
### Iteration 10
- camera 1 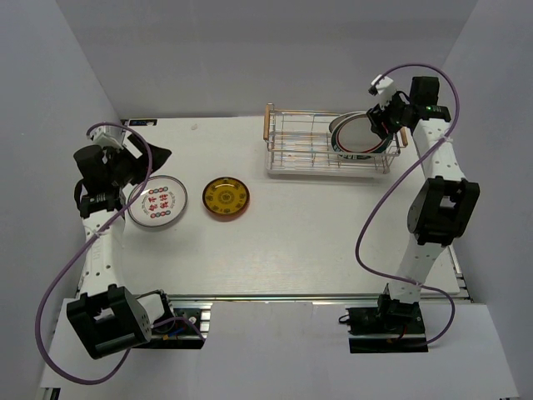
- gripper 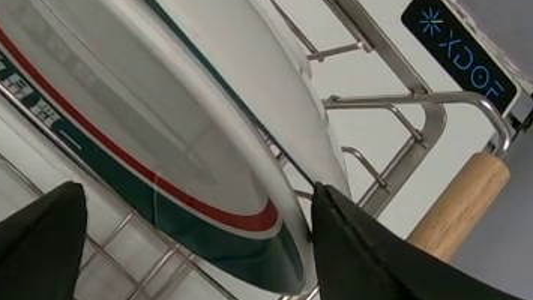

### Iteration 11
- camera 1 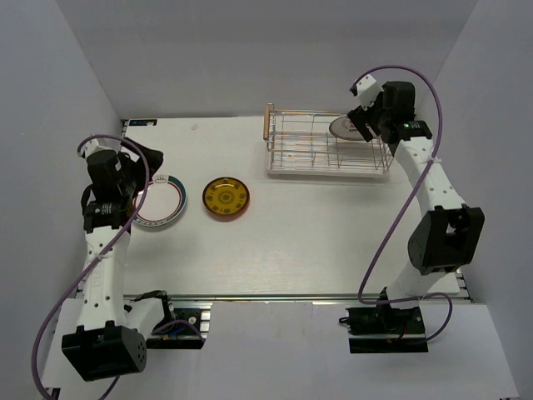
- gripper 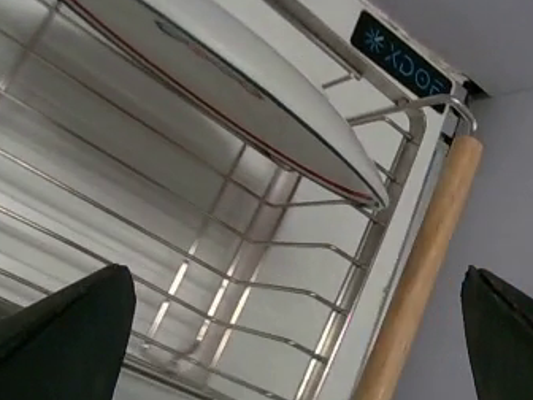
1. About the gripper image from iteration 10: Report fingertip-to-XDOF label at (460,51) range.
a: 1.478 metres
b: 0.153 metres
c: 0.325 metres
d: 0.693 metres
c
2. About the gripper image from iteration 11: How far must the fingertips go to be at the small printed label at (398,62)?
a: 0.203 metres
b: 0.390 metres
b
